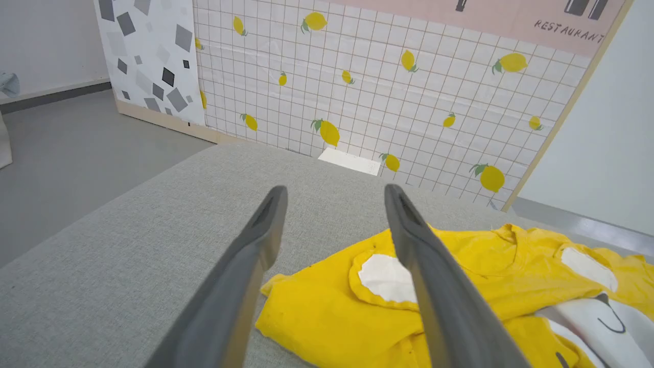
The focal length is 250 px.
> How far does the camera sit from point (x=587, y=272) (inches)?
Maybe 10.6 in.
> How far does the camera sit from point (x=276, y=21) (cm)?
80.3 cm.
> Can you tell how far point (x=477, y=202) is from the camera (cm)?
I'd estimate 87.8 cm.
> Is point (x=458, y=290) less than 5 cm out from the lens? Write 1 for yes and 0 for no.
0
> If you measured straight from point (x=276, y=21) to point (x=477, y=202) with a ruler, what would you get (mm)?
I get 921 mm.
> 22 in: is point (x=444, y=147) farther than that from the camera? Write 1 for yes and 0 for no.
1
